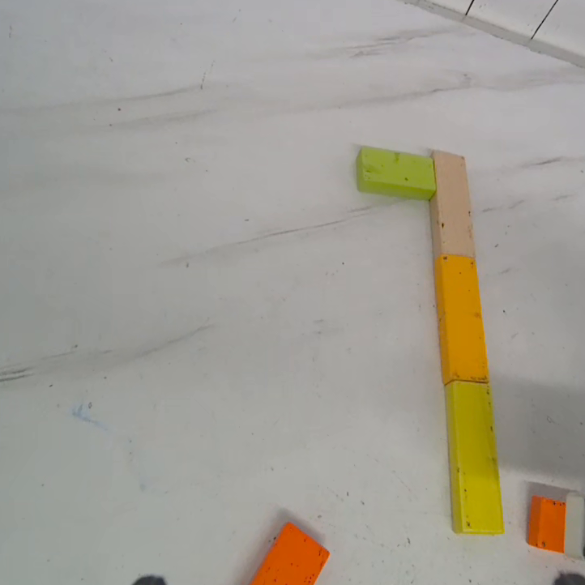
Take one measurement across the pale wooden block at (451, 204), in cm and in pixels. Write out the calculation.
Physical size ~ 8.2 cm
Endpoints: (448, 153), (454, 255)
Size in pixels = sqrt((454 - 448)**2 + (255 - 153)**2) = 102 px
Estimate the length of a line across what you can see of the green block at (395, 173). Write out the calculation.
Physical size ~ 6.3 cm
Endpoints: (356, 168), (435, 180)
Size in pixels = sqrt((435 - 356)**2 + (180 - 168)**2) = 80 px
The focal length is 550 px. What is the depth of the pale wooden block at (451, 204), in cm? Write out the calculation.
Depth = focal length * physical size / size in pixels = 550 * 8.2 / 102 = 44.2 cm
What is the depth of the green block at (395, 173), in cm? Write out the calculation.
Depth = focal length * physical size / size in pixels = 550 * 6.3 / 80 = 43.3 cm
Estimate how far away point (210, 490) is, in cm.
31.1
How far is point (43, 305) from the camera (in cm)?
32.2
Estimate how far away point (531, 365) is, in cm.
40.4
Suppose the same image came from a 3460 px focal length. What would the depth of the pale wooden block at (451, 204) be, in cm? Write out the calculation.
Depth = focal length * physical size / size in pixels = 3460 * 8.2 / 102 = 278.2 cm
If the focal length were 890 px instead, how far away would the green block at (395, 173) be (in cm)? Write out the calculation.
Depth = focal length * physical size / size in pixels = 890 * 6.3 / 80 = 70.1 cm
